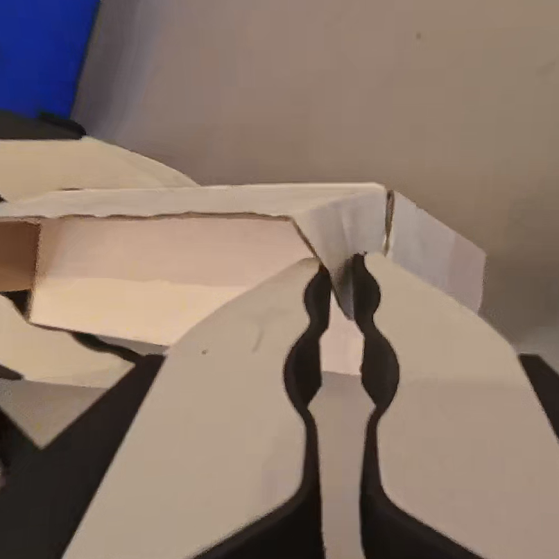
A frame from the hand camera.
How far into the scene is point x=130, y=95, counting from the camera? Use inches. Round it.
About 15 inches from the camera.

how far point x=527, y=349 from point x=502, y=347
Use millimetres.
My estimate is 149 millimetres.

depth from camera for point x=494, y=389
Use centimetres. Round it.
I'd estimate 8 centimetres.

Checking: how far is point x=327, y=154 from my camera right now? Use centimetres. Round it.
Estimated at 29 centimetres.

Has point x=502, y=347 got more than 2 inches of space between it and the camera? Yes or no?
yes

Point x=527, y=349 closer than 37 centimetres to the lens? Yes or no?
yes

